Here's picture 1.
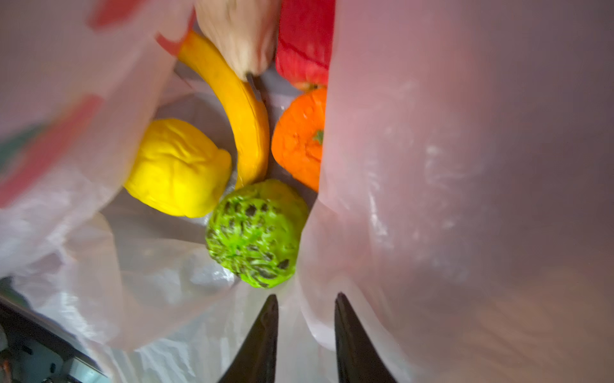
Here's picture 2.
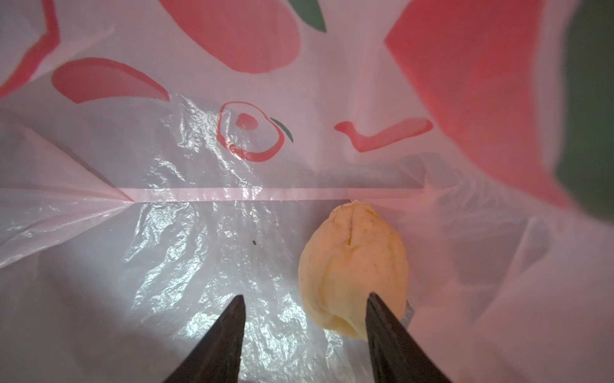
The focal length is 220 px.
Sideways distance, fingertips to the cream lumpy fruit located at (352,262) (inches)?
right: 1.2 inches

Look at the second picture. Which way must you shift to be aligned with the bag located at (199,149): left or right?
left

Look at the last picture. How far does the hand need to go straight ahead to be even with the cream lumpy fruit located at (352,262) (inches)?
roughly 1.2 inches

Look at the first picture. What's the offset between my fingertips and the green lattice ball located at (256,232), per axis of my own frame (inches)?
left: 1.0 inches, up: 0.4 inches and forward: 1.5 inches

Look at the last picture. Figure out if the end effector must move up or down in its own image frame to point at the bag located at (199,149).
up

